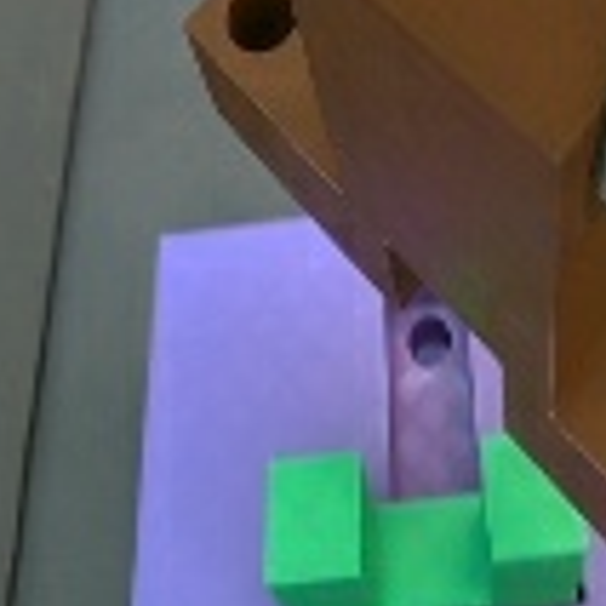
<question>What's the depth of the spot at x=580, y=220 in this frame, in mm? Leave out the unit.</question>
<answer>146</answer>
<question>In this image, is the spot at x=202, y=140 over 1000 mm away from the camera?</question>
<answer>No.</answer>
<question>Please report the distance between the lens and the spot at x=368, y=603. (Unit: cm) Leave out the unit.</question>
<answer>30.7</answer>
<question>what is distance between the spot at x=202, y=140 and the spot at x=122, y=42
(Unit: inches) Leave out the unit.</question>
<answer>3.0</answer>
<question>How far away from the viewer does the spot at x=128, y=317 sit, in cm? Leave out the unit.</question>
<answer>45.9</answer>
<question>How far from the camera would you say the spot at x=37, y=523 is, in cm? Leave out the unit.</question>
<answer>43.2</answer>
